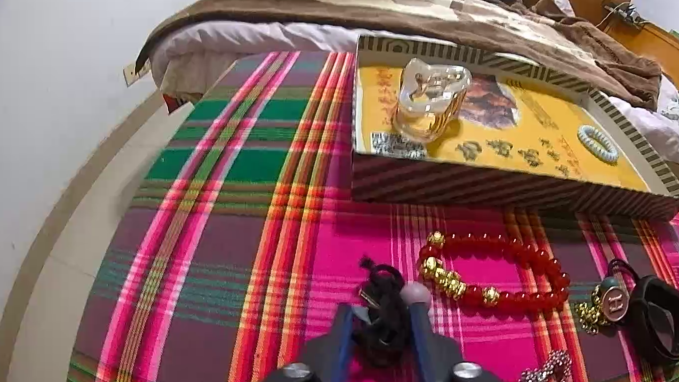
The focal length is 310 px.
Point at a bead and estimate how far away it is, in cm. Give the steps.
Location: (413, 293)
Edges: (400, 293), (431, 293)
Size in pixels = 431 - 400 = 31 px
Real size ≈ 1.4 cm
Distance from the camera = focal length × real size / size in pixels = 310 × 1.4 / 31 = 14.0 cm
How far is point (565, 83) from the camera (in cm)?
32.8
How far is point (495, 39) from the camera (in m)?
0.687
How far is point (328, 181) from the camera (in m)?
0.185
